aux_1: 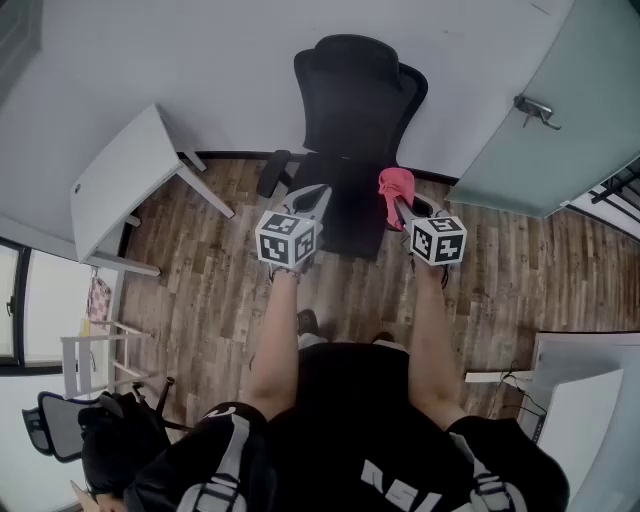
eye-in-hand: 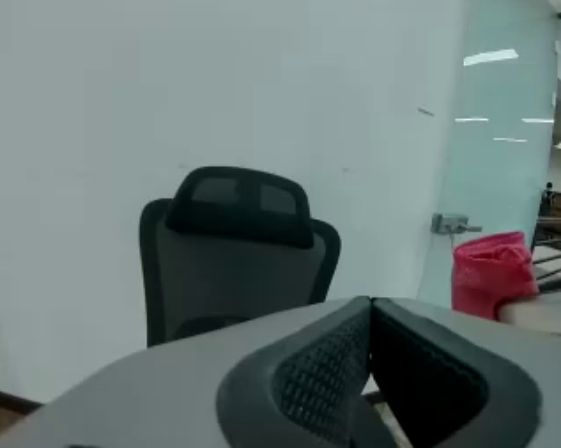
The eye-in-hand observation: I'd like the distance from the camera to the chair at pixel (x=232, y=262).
73.6 centimeters.

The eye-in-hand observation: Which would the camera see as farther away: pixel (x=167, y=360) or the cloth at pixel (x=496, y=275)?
The cloth at pixel (x=496, y=275).

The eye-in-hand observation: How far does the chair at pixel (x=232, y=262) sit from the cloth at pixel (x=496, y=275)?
64.6 centimeters.

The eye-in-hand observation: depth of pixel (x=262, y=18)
65.7 centimeters.

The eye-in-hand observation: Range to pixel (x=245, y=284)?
73.9 centimeters.

